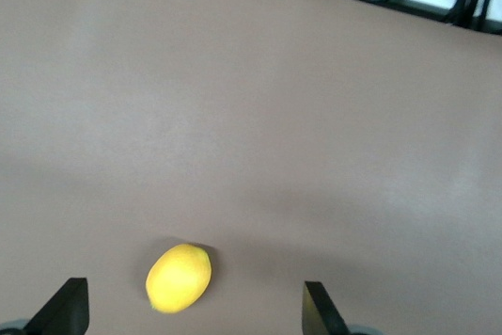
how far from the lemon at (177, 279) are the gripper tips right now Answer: 260 mm
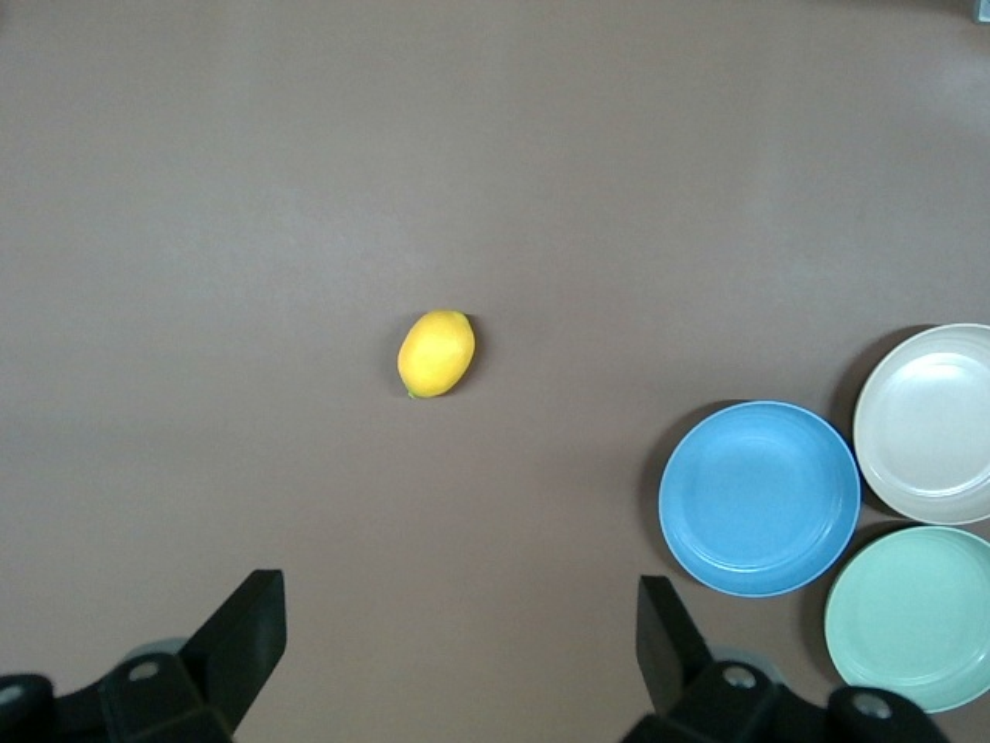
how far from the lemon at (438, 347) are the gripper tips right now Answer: 377 mm
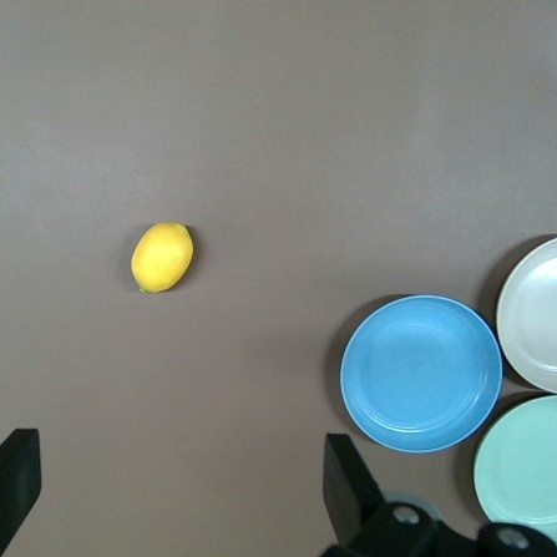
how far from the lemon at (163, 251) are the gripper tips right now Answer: 379 mm
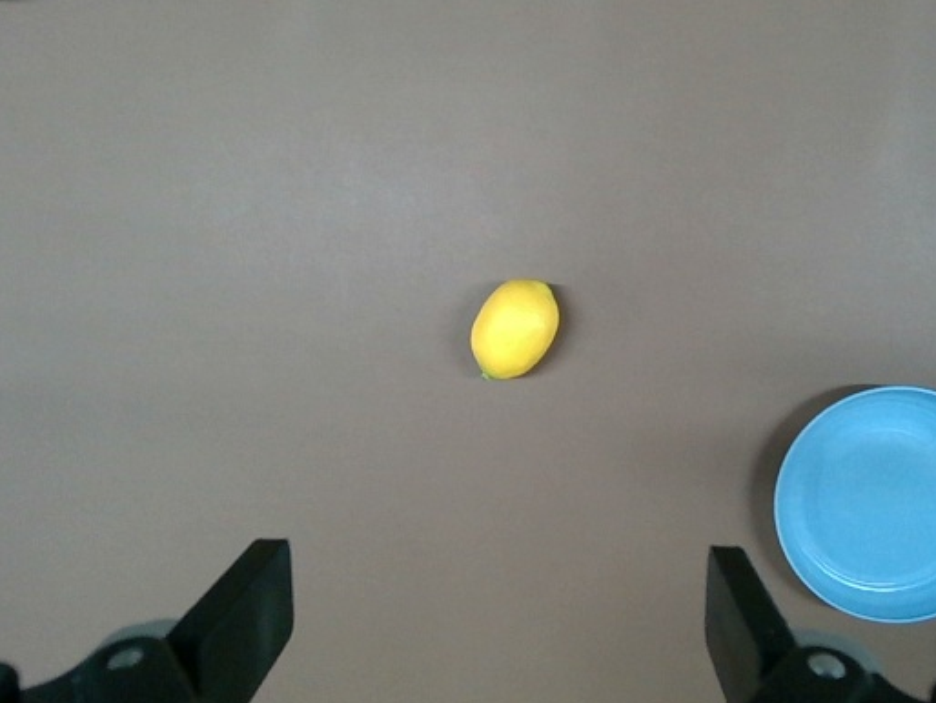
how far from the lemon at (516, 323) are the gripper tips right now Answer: 385 mm
